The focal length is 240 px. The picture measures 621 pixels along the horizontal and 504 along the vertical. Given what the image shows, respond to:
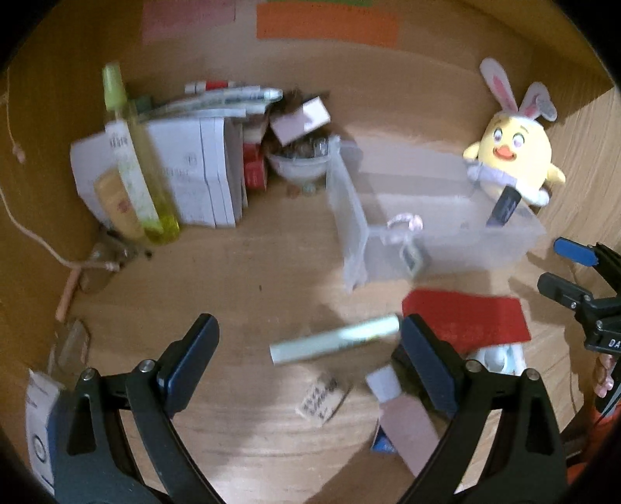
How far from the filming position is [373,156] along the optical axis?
28.3cm

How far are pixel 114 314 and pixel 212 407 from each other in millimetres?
152

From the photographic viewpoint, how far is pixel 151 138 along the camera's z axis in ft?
0.61

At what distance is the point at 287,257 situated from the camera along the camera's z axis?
9.74 inches

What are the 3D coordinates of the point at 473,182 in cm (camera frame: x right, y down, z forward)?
(27.5, -11.5, 31.9)

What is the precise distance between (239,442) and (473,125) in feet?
1.90

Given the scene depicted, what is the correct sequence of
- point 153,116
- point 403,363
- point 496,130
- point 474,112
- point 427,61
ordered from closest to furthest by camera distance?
point 403,363
point 153,116
point 427,61
point 496,130
point 474,112

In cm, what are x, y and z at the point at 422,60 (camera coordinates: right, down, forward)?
(18.1, -30.5, 25.9)

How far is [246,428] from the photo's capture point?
5.32 inches

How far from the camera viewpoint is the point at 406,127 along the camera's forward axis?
0.35m

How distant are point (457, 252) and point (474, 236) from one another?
0.03 meters

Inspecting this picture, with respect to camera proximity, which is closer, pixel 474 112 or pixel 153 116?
pixel 153 116

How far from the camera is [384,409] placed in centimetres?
13.1

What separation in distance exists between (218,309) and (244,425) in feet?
0.35

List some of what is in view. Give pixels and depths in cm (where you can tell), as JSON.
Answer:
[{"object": "clear plastic bin", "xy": [516, 247]}, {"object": "bowl", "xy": [300, 165], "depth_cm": 28.7}, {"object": "tall yellow-green bottle", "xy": [136, 163], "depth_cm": 17.7}, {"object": "red pouch", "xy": [465, 317], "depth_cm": 16.7}, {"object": "dark bottle", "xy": [503, 206], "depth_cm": 21.3}, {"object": "pinkish ring", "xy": [404, 221]}]

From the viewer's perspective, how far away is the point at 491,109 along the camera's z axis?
0.31 m

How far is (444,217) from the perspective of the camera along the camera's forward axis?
30.1cm

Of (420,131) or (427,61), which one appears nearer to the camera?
(427,61)
